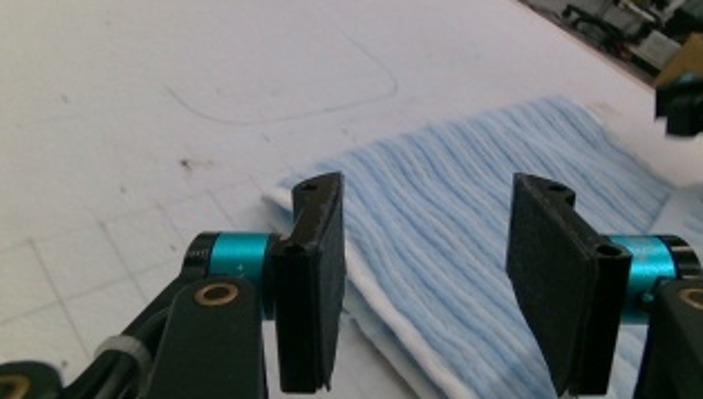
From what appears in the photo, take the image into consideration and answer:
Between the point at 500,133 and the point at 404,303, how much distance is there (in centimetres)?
15.9

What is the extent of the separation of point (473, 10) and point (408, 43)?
0.169 meters

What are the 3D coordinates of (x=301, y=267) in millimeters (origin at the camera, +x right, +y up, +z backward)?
(-8, -10, -75)

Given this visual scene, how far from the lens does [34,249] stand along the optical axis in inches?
6.03

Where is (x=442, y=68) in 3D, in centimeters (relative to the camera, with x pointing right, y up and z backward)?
(6.7, 9.7, -35.3)

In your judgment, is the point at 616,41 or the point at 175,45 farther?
the point at 616,41

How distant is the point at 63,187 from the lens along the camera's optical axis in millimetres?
174

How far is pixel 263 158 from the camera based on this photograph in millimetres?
218

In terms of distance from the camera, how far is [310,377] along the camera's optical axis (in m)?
0.079

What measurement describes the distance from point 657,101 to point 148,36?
30.2 centimetres

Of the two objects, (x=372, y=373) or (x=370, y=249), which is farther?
(x=370, y=249)

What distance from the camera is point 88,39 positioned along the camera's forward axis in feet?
0.790

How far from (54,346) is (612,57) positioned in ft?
11.551

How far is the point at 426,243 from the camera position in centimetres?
20.8

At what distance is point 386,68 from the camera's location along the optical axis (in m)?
0.323

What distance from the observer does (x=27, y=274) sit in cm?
14.7

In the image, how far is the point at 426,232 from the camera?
0.697 feet

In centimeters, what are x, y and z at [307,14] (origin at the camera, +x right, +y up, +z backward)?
(-3.0, 13.2, -34.6)

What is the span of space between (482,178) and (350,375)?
143 millimetres

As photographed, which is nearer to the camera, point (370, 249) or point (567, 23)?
point (370, 249)

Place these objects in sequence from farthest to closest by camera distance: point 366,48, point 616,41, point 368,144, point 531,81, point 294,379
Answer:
point 616,41, point 531,81, point 366,48, point 368,144, point 294,379

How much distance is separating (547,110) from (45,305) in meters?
0.319

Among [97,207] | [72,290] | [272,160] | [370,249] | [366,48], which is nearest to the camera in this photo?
[72,290]
